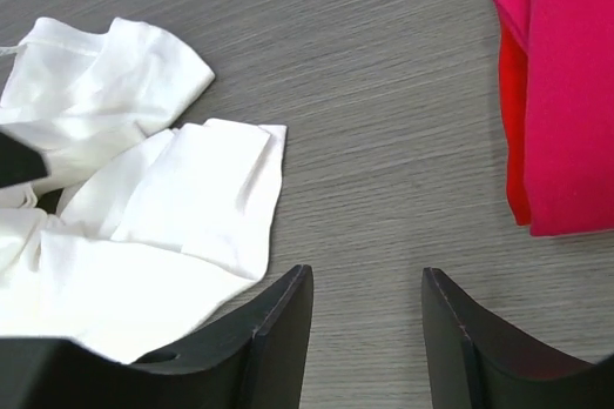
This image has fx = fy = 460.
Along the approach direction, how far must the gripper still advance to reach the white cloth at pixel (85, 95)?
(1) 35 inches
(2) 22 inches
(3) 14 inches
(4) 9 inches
4
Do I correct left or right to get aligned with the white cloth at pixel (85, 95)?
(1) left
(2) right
1
